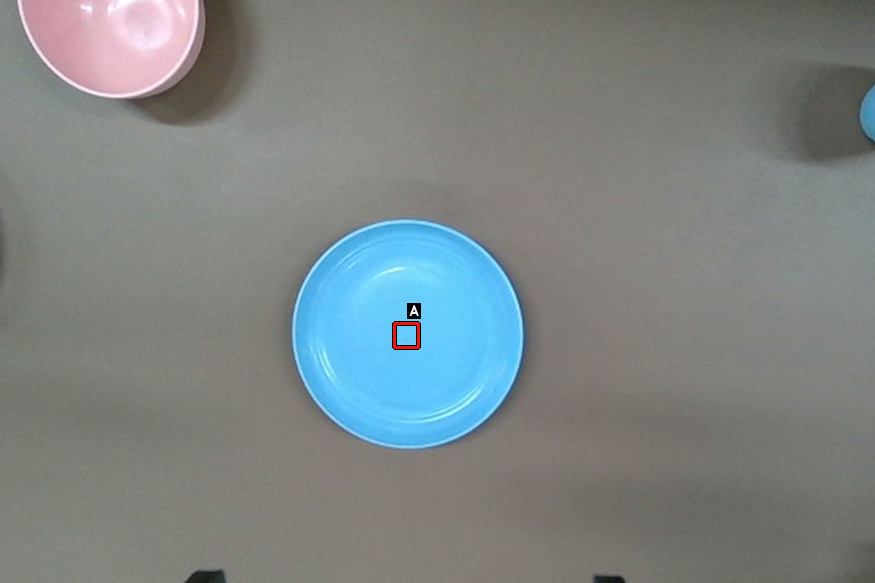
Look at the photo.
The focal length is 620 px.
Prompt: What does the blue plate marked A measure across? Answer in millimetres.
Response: 201

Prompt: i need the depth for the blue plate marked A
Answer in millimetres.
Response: 552

